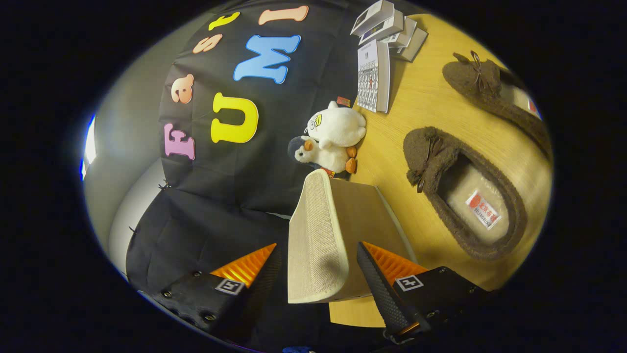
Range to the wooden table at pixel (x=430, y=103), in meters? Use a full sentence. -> Measured from the camera, the wooden table at pixel (x=430, y=103) is 0.214 m away.
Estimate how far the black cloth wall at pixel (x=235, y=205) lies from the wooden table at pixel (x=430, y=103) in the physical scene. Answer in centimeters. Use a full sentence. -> The straight-line distance between the wooden table at pixel (x=430, y=103) and the black cloth wall at pixel (x=235, y=205) is 116.6 cm.
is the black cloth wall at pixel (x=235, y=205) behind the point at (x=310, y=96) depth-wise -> Yes
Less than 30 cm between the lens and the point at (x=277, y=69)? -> No
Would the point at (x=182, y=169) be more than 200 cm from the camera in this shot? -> No
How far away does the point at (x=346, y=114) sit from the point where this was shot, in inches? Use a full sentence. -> The point at (x=346, y=114) has a depth from the camera of 17.5 in.
